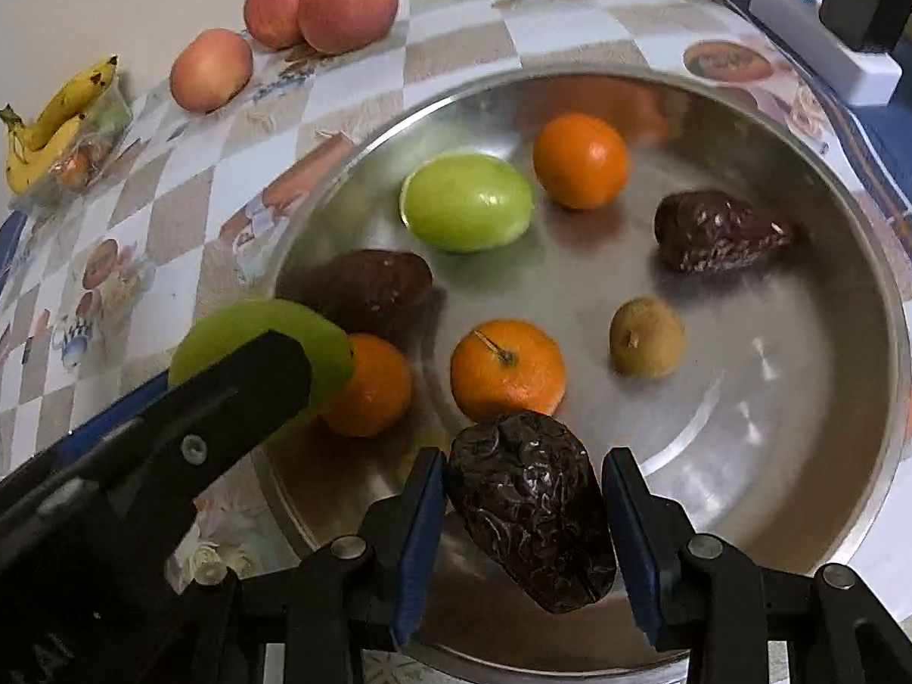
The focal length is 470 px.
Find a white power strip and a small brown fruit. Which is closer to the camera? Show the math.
White power strip: at (826, 38), depth ≈ 18.6 cm
Small brown fruit: at (646, 337), depth ≈ 13.9 cm
Comparison: 13.9 < 18.6
Closer to the camera: small brown fruit
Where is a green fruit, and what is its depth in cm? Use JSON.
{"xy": [466, 202], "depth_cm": 16.1}
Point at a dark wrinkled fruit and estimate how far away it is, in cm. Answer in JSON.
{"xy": [535, 514], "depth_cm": 10.0}
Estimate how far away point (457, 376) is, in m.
0.14
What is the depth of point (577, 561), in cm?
10.2
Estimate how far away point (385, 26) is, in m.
0.26
